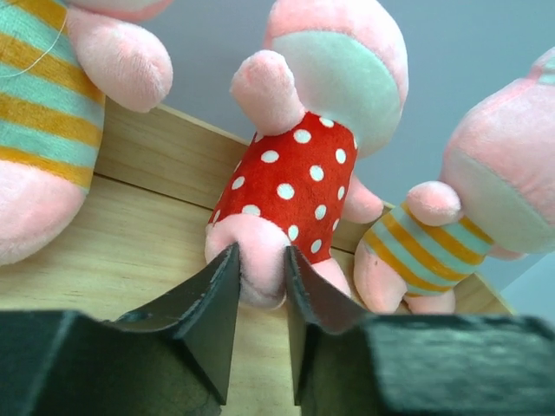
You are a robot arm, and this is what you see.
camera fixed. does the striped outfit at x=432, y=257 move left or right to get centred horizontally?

left

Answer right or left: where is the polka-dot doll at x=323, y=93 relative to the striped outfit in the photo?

left

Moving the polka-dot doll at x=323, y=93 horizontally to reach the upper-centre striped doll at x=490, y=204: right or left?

right

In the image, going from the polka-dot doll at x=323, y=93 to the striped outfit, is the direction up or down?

down

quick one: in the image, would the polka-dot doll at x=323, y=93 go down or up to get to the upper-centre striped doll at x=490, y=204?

down

